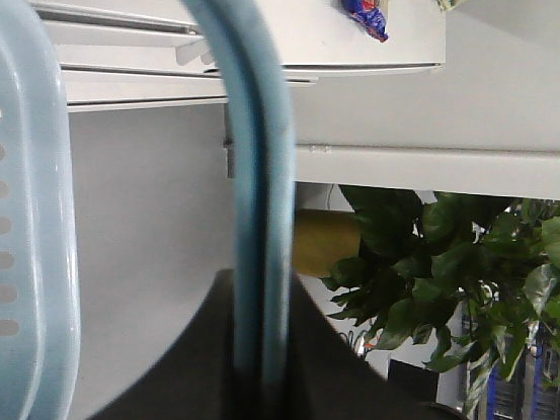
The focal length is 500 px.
Compute the norm of the vector from the surface at (115, 216) to the surface at (532, 305). In feet, please. Answer: 3.5 feet.
Compute the norm of the vector from the surface at (124, 389) to the surface at (304, 240). In feet, please. Answer: 2.8 feet.
Compute the norm of the vector from the surface at (375, 85) to the surface at (142, 211). In feet, please. Answer: 2.3 feet.
Which is closest to the camera between the surface at (142, 211) and the surface at (304, 240)? Answer: The surface at (142, 211).
